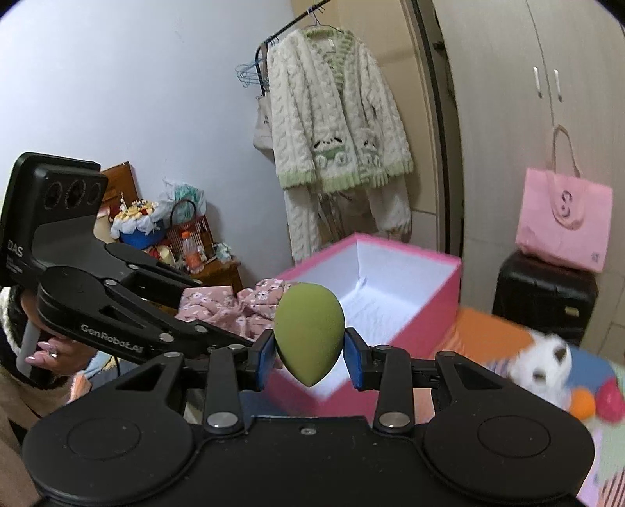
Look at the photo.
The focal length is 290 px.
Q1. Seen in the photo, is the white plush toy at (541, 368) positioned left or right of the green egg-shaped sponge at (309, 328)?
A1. Right

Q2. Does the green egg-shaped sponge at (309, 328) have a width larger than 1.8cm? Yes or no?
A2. Yes

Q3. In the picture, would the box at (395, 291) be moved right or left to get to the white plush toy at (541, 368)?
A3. Right

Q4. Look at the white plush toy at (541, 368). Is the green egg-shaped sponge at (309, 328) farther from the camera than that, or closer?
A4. Closer

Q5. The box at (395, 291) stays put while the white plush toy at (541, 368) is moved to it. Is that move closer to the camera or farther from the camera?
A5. Farther

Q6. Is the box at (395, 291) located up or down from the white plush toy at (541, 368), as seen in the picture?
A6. Up

